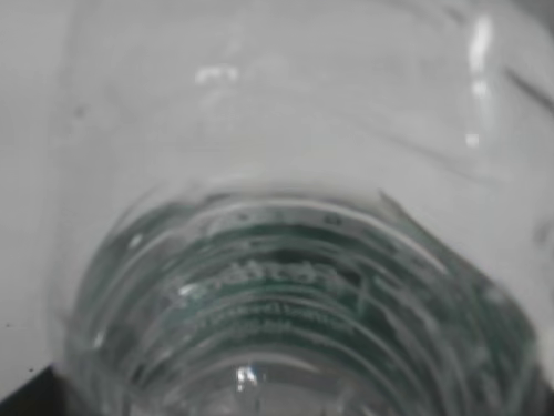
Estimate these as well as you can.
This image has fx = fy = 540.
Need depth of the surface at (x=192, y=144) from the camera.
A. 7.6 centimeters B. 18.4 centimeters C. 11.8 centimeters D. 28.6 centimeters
D.
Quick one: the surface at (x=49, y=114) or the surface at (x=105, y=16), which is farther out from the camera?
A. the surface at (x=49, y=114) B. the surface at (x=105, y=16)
B.
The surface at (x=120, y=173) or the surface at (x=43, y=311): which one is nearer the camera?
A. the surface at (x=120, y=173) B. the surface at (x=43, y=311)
B.
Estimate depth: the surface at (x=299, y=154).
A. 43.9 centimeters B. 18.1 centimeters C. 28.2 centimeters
C.
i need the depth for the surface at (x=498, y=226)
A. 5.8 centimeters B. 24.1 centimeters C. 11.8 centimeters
B.
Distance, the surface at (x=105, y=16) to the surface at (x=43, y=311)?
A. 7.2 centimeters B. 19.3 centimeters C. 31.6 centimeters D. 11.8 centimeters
C.
